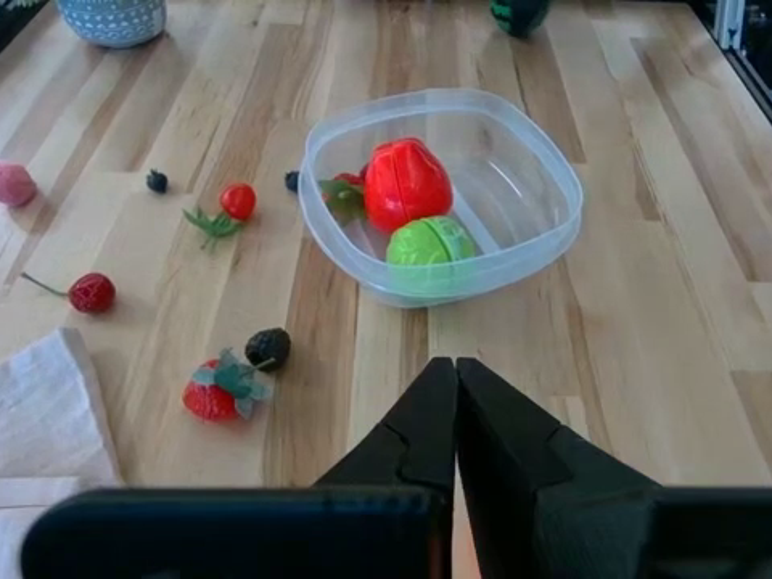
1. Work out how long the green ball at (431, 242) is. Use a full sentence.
Tip to tip, the green ball at (431, 242) measures about 49mm.
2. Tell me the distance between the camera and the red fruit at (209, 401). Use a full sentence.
The range from the camera to the red fruit at (209, 401) is 274mm.
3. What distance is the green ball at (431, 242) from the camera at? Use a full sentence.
From the viewpoint of this photo, the green ball at (431, 242) is 302mm away.
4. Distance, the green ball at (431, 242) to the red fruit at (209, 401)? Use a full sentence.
The actual distance between the green ball at (431, 242) and the red fruit at (209, 401) is close to 149mm.
